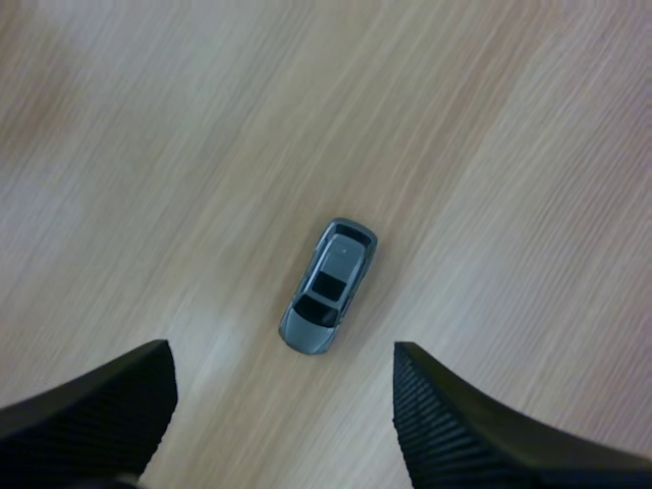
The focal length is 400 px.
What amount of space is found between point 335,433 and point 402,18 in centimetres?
22.3

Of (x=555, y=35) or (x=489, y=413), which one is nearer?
(x=489, y=413)

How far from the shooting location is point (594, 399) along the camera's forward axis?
221 millimetres

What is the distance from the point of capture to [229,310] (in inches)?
8.15

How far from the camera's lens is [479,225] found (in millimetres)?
212

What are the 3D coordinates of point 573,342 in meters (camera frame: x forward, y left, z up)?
(0.218, -0.137, -0.053)

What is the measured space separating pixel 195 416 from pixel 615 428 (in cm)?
23.5

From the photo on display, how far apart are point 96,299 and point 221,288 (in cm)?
6.5

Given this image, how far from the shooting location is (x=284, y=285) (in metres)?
0.21

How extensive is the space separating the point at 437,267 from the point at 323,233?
64 mm

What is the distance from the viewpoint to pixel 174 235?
20.4cm

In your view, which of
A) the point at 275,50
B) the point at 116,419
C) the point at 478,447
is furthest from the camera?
the point at 275,50

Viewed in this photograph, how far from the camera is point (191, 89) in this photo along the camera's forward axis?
200 millimetres

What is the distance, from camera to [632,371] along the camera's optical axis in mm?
221

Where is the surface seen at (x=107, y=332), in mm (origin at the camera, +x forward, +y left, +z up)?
(205, 115, -44)

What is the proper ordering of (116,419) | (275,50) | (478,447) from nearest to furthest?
(478,447), (116,419), (275,50)

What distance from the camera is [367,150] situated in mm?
206

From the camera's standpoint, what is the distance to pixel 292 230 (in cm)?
20.6

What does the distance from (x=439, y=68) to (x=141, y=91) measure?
0.15m

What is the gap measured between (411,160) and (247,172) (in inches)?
3.38

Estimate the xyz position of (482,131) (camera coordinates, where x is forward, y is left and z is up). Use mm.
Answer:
(209, -82, 62)

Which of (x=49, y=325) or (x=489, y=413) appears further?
(x=49, y=325)
